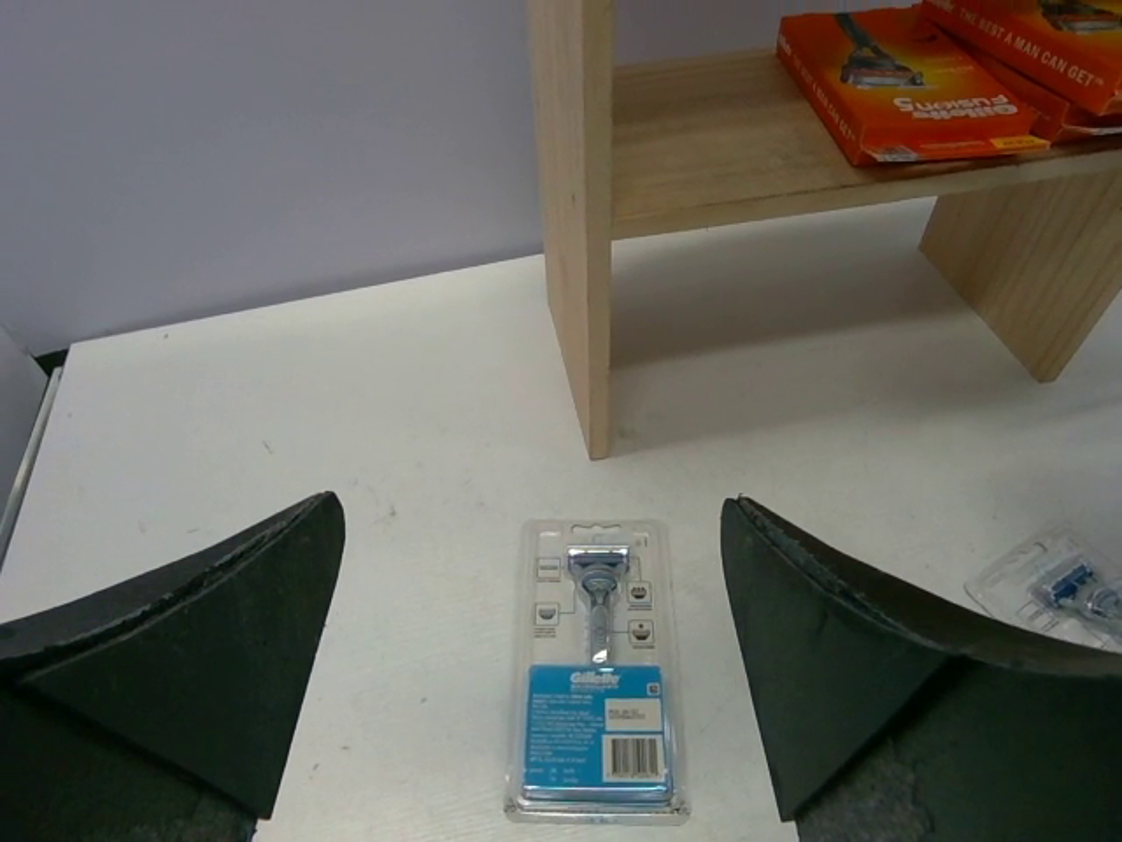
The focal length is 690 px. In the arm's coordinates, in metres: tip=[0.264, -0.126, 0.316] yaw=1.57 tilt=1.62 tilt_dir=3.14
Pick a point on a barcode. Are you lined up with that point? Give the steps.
Barcode: pixel (633, 758)
Spot straight below the gripper: (571, 831)
Offset right in the picture ≈ 0.035 m
Offset up in the picture ≈ 0.031 m
Picture right, in the arm's axes = (cos(yaw), sin(yaw)) = (cos(1.57), sin(1.57)) = (0.001, 1.000)
Picture up, in the arm's axes = (-sin(yaw), cos(yaw)) = (-1.000, 0.001)
Move = offset right × picture right + offset up × picture up = 0.035 × (0.001, 1.000) + 0.031 × (-1.000, 0.001) = (-0.031, 0.035) m
Target = tip + move = (0.264, -0.126) + (-0.031, 0.035) = (0.233, -0.091) m
Length of the move = √((-0.031)² + 0.035²) = 0.047 m
Lined up (within 0.02 m)? 0.047 ≥ 0.02, so no
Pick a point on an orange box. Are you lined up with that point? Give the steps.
Orange box: pixel (894, 88)
Spot straight below the gripper: (571, 831)
Offset right in the picture ≈ 0.206 m
Offset up in the picture ≈ 0.350 m
Picture right, in the arm's axes = (cos(yaw), sin(yaw)) = (cos(1.57), sin(1.57)) = (0.001, 1.000)
Picture up, in the arm's axes = (-sin(yaw), cos(yaw)) = (-1.000, 0.001)
Move = offset right × picture right + offset up × picture up = 0.206 × (0.001, 1.000) + 0.350 × (-1.000, 0.001) = (-0.350, 0.206) m
Target = tip + move = (0.264, -0.126) + (-0.350, 0.206) = (-0.086, 0.080) m
Length of the move = √((-0.350)² + 0.206²) = 0.406 m
Lined up (within 0.02 m)? 0.406 ≥ 0.02, so no
